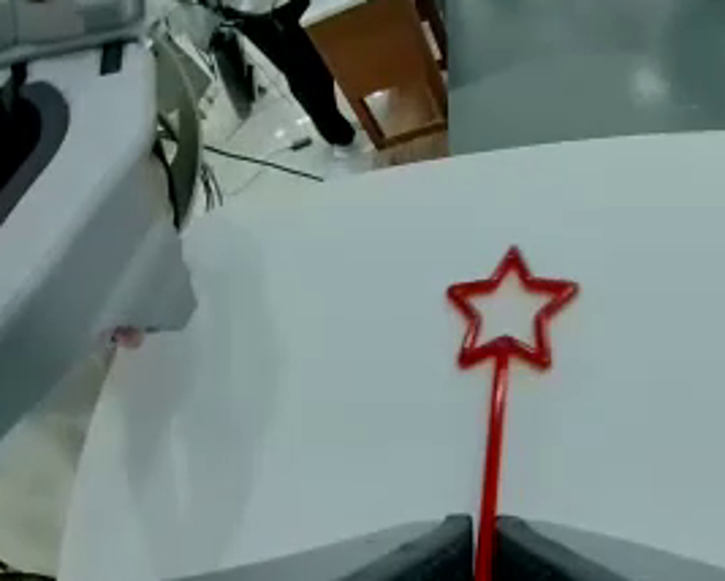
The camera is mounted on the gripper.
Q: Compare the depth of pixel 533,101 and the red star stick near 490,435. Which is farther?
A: Farther: pixel 533,101
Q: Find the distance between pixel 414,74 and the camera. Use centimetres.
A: Depth: 156.1 cm.
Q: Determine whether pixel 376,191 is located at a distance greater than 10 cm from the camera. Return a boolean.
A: True
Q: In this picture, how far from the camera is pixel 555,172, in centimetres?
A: I'd say 15.2 cm.
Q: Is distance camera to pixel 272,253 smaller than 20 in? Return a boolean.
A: True
